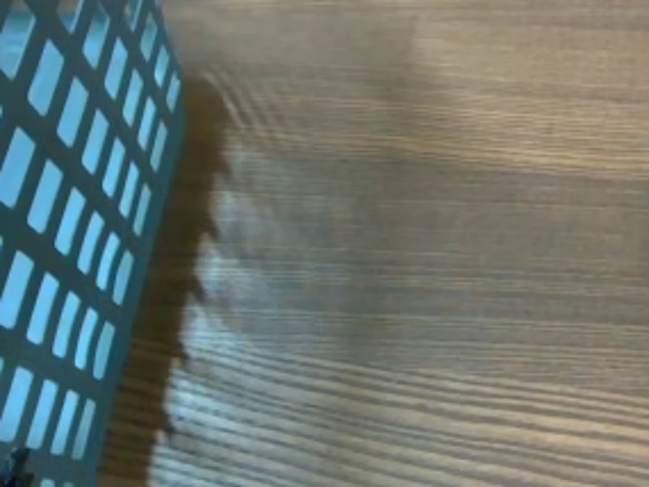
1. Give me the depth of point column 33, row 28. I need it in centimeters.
26.1 cm or so.
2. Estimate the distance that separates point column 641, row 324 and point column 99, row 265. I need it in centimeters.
I get 26.5 cm.
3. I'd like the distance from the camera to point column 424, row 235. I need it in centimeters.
40.4 cm.
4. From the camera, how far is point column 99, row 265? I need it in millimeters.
Estimated at 339 mm.
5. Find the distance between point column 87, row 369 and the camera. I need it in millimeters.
The depth is 342 mm.
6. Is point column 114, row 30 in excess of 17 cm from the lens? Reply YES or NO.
YES
